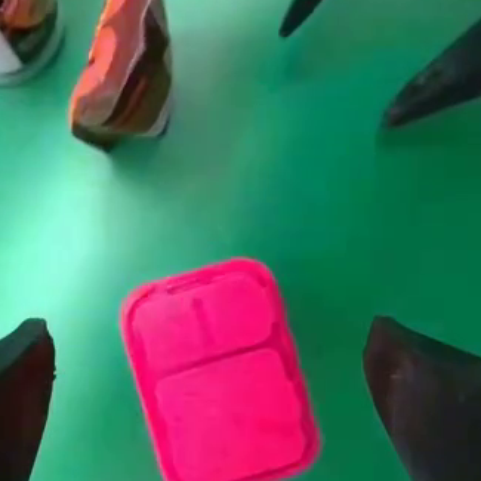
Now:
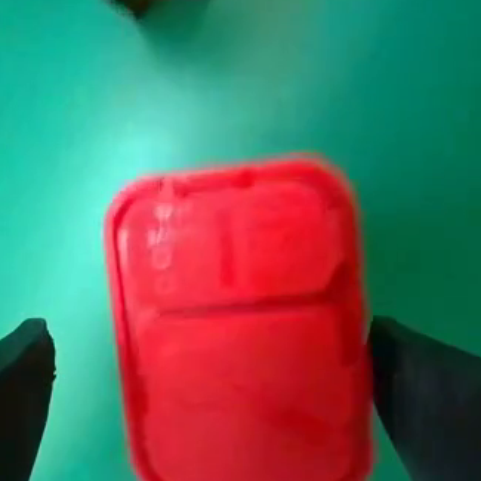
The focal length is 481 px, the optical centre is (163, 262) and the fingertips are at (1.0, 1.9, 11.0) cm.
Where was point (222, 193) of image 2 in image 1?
[195, 288]
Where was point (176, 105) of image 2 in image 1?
[136, 217]
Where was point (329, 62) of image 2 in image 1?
[244, 194]
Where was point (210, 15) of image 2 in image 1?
[160, 153]
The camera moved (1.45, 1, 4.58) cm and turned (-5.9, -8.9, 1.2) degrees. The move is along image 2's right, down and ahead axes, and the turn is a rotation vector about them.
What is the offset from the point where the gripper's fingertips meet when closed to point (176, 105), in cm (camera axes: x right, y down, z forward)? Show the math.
In image 1: (136, 217)
Lens distortion: small
Without the rotation = (136, 217) rotated by (5.9, 8.9, -1.2) degrees = (210, 166)
Shift in y = 166 - 105 = 61 px
Pixels from centre = 166 - 262 = -96 px
Depth = (focal length · move down - pixels from centre · move ahead) / shift = (481 · 1 - (-96) · 4.58) / 61 = (481 - (-439.68)) / 61 = 920.68 / 61 = 15.1 cm
Right of the camera = (x - centre x) · depth / focal length = (176 - 163) · 15.1 / 481 = 0.4 cm
Down from the camera = (y - centre y) · depth / focal length = (105 - 262) · 15.1 / 481 = -4.9 cm
Offset = (right, down, depth) - fingertips = (0.4, -4.9, 15.1) - (1.0, 1.9, 11.0) = (-0.6, -6.8, 4.1) cm
Between the fingers? no
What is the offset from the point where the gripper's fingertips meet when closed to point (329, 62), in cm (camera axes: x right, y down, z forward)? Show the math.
In image 1: (244, 194)
Lens distortion: small
Without the rotation = (244, 194) rotated by (5.9, 8.9, -1.2) degrees = (324, 136)
Shift in y = 136 - 62 = 74 px
Pixels from centre = 136 - 262 = -126 px
Depth = (focal length · move down - pixels from centre · move ahead) / shift = (481 · 1 - (-126) · 4.58) / 74 = (481 - (-577.08)) / 74 = 1058.08 / 74 = 14.3 cm
Right of the camera = (x - centre x) · depth / focal length = (329 - 163) · 14.3 / 481 = 4.9 cm
Down from the camera = (y - centre y) · depth / focal length = (62 - 262) · 14.3 / 481 = -5.9 cm
Offset = (right, down, depth) - fingertips = (4.9, -5.9, 14.3) - (1.0, 1.9, 11.0) = (3.9, -7.8, 3.3) cm
Between the fingers? no
